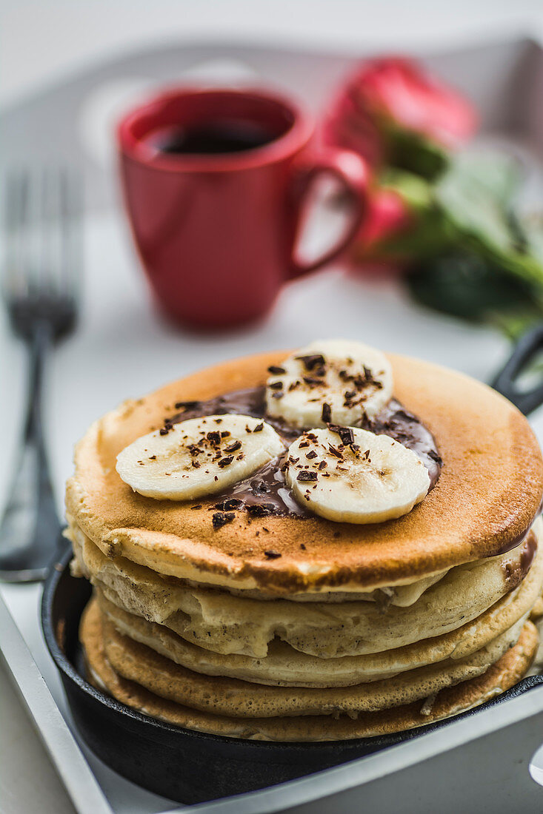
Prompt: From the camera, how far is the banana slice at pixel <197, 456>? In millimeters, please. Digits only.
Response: 305

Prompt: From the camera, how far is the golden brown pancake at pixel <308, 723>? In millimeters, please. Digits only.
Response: 301

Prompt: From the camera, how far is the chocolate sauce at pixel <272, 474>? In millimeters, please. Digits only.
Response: 304

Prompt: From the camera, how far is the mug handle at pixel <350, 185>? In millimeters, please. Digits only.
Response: 469

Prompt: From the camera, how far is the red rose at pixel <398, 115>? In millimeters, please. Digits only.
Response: 532

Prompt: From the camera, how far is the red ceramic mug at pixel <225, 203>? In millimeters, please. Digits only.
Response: 458

